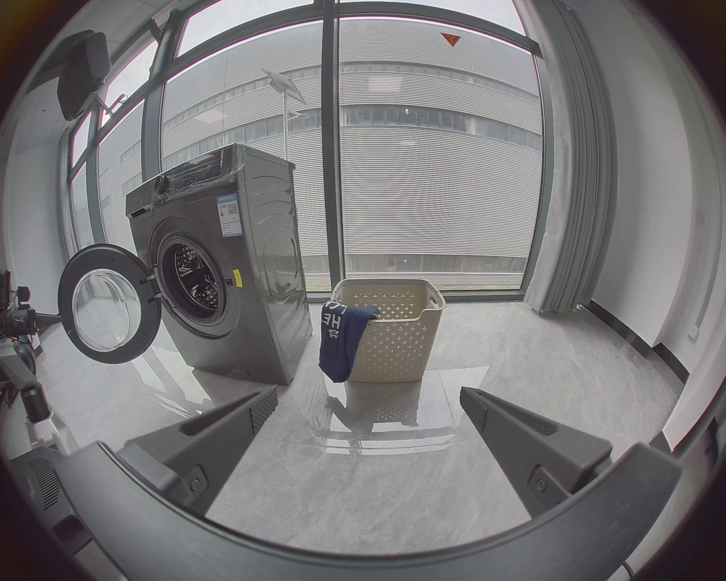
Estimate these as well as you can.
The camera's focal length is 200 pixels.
The distance between the lens and the spot at (275, 445) is 498 mm.
The distance between the lens and the spot at (473, 185) is 1054 mm.
The distance between the lens and the spot at (453, 263) is 1283 mm.
The distance between the lens and the spot at (349, 264) is 1298 mm.
The distance between the lens and the spot at (453, 136) is 930 mm.
The distance between the lens and the spot at (432, 228) is 1185 mm.
